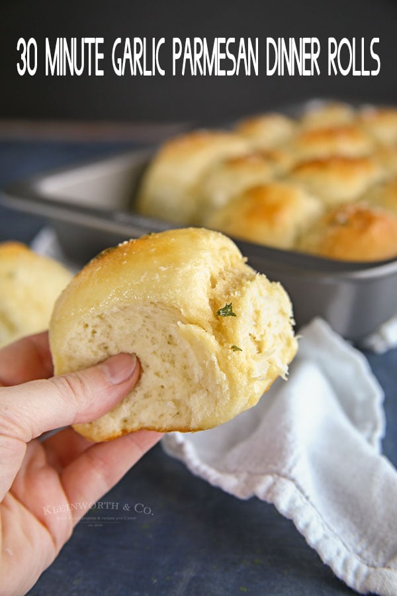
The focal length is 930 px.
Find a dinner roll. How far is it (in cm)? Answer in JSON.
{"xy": [175, 330], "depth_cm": 27.1}
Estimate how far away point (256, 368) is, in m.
0.268
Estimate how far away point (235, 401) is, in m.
0.265
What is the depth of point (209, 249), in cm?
27.8
